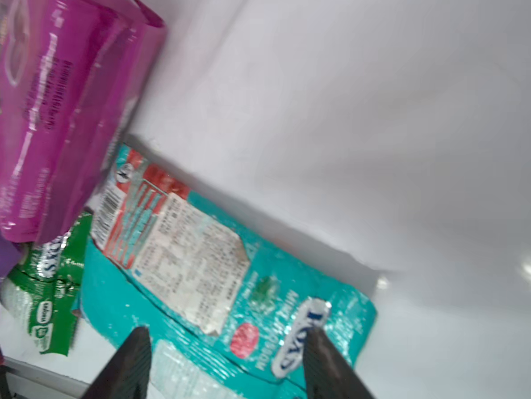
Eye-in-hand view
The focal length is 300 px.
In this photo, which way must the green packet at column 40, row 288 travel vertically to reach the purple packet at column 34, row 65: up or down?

Up

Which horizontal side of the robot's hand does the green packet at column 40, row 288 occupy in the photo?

Left

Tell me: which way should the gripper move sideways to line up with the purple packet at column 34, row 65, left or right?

Left

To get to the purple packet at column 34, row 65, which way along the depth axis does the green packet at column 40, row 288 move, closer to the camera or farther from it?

Closer

